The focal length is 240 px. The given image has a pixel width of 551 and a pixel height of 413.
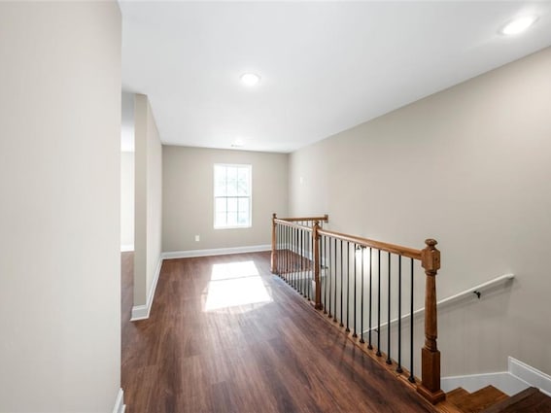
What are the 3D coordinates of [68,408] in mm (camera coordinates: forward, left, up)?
(834, 707, -691)

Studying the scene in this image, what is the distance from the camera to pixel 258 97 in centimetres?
278

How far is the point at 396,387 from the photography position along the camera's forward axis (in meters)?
1.65

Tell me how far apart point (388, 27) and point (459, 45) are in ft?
2.15

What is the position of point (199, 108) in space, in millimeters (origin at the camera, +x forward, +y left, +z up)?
(3117, 970, 1261)

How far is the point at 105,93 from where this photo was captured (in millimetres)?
1196

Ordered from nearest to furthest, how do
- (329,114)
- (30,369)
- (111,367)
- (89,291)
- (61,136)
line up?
(30,369) → (61,136) → (89,291) → (111,367) → (329,114)

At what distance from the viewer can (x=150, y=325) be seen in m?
2.52

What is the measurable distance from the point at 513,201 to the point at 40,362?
307 cm

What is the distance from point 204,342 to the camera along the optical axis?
220 cm

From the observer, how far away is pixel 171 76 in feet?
7.55

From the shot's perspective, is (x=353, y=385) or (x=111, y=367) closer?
(x=111, y=367)

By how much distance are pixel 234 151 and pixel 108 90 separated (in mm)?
4581

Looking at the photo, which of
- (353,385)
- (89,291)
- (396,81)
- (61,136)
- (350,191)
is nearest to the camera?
(61,136)

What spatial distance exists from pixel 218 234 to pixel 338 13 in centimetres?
488

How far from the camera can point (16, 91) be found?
58 cm

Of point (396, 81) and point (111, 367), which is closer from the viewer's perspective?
point (111, 367)

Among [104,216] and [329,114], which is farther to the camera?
[329,114]

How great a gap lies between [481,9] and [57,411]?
2.78 m

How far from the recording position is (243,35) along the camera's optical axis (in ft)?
5.64

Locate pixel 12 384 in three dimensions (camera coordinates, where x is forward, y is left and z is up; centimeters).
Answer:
(56, 60, -40)

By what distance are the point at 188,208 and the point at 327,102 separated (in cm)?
383

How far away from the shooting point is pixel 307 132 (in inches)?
170
